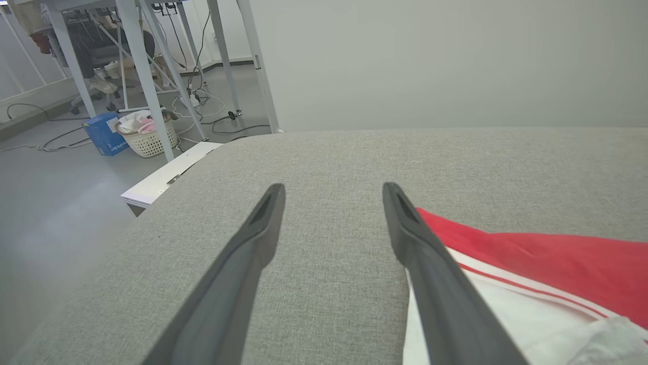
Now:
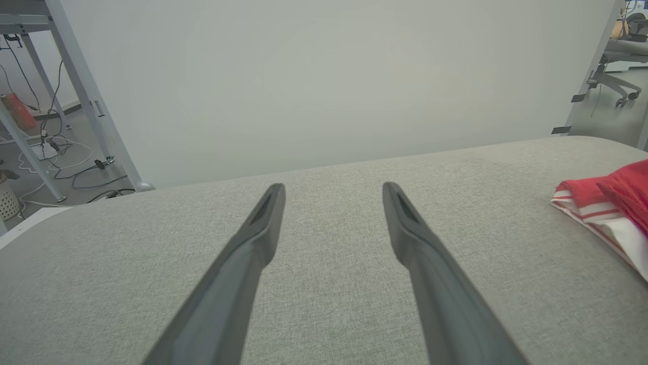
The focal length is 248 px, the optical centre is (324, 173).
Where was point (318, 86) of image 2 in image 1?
[460, 45]
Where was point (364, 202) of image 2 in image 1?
[518, 159]
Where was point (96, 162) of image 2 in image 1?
[229, 113]
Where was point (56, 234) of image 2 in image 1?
[243, 152]
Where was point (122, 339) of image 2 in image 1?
[318, 223]
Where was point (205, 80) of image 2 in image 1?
[349, 37]
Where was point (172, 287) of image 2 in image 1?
[348, 197]
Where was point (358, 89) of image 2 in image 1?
[505, 51]
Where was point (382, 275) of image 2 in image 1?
[545, 220]
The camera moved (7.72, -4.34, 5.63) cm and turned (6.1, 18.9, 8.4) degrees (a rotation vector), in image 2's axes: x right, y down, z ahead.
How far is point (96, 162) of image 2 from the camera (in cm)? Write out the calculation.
Match in image 1: (229, 113)
Lens distortion: too large to triangulate
Estimated depth ≈ 126.8 cm
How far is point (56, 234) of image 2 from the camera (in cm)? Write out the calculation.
Match in image 1: (243, 152)
Lens distortion: too large to triangulate
Estimated depth ≈ 30.3 cm
